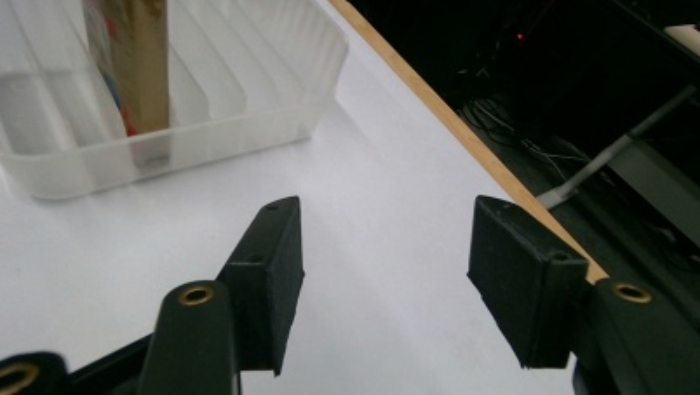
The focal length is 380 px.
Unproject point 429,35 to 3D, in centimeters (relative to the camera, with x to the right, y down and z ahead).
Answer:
(31.8, -64.8, 150.8)

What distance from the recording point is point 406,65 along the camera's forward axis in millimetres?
510

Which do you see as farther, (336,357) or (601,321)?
(336,357)

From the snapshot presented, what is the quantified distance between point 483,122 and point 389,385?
1.684m

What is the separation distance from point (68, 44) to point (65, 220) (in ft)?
0.563

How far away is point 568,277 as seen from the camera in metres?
0.069

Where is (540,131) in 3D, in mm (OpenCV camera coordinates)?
(943, -327, 1852)

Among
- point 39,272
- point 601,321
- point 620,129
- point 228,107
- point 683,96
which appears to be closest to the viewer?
point 601,321

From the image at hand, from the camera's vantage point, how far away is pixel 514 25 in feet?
5.203

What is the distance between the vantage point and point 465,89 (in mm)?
1662

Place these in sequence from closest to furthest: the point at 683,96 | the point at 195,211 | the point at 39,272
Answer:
the point at 39,272 < the point at 195,211 < the point at 683,96

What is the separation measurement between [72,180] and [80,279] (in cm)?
5.9

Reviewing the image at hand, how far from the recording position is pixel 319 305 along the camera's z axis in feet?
0.843

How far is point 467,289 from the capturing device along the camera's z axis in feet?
1.020

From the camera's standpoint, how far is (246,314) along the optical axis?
0.236ft

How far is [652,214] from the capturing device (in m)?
1.839

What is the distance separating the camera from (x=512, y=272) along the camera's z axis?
0.262ft

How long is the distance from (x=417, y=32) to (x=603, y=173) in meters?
1.219

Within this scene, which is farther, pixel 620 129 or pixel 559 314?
pixel 620 129

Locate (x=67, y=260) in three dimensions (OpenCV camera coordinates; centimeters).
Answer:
(-16.3, 3.6, 21.8)

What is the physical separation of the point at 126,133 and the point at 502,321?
0.945ft

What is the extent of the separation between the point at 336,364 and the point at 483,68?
1670 millimetres

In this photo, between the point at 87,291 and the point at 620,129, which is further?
the point at 620,129
